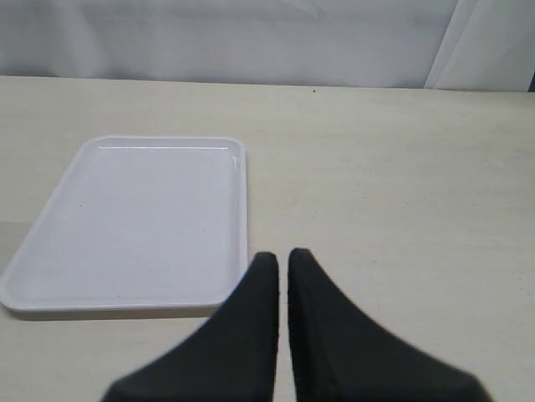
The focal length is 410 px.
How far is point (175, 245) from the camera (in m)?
0.387
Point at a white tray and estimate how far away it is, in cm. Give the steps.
Pixel: (140, 228)
Edges: (33, 225), (245, 222)
Size in the image = √((245 − 33)² + (225 − 222)²) = 212 px
Physical size ≈ 19.8 cm
Distance = focal length × physical size / size in the image = 410 × 19.8 / 212 = 38.3 cm
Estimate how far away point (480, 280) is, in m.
0.372
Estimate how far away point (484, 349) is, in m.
0.315
